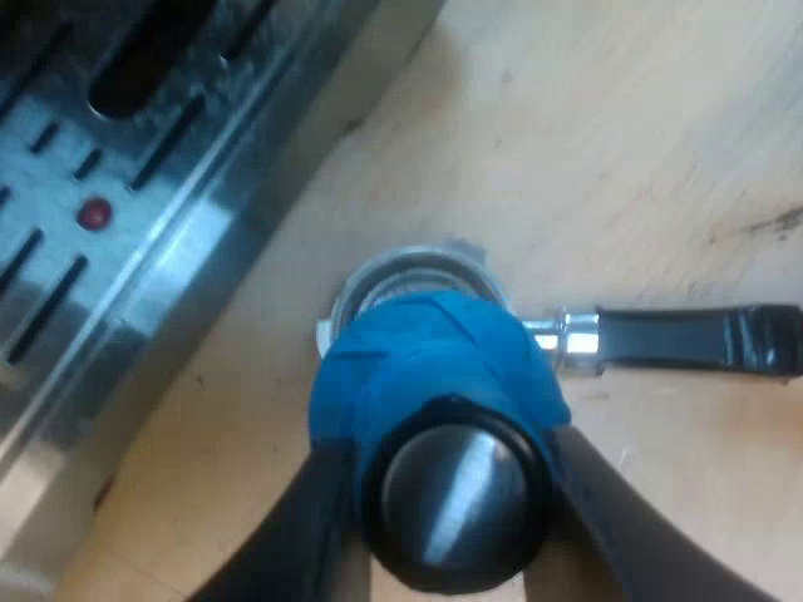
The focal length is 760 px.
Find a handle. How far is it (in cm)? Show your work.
Pixel: (757, 339)
Edges: (700, 310), (700, 368)
Size in pixels = 368 - 310 = 58 px
Actual size ≈ 2.0 cm
Distance from the camera = focal length · actual size / size in pixels = 760 · 2.0 / 58 = 26.2 cm
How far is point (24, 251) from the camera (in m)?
0.218
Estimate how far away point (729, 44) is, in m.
0.304
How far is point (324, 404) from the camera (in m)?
0.139
